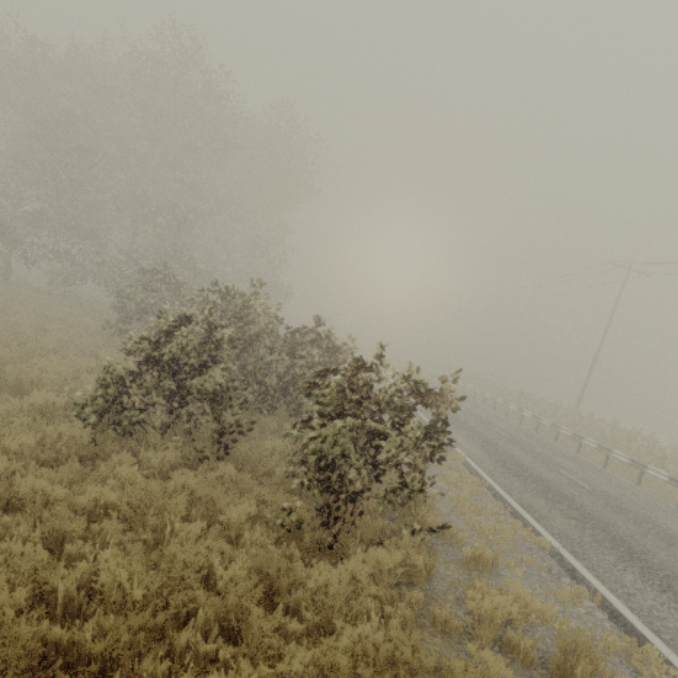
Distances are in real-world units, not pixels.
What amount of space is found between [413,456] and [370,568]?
6.94ft

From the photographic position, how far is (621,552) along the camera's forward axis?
29.8ft

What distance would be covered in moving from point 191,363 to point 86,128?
2477cm

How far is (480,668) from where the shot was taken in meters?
4.31

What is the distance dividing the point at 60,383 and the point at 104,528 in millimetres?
6268

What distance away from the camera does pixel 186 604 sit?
4.70 m

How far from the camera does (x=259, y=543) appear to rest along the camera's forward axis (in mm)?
6213

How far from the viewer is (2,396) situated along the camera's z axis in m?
9.02

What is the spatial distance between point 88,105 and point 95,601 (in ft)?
102

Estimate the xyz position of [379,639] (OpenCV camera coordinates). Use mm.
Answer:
(380, 2874, 4375)

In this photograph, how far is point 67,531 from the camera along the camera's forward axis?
5.40m

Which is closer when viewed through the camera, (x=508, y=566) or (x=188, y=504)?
(x=188, y=504)

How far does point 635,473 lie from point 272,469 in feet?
62.4

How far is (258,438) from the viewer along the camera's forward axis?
1060 centimetres

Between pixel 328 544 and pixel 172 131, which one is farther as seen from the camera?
pixel 172 131

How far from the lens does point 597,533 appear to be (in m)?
9.88

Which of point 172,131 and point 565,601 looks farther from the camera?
point 172,131

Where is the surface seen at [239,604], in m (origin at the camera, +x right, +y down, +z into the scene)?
(-1.01, 2.68, 4.62)

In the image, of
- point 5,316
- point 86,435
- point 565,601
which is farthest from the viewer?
point 5,316

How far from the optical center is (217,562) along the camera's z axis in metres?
5.25

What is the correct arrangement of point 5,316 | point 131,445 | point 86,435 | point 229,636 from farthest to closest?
point 5,316 > point 131,445 > point 86,435 > point 229,636

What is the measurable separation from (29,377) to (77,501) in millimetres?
5382

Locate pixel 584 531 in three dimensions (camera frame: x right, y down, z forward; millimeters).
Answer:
(5204, 4113, 9798)
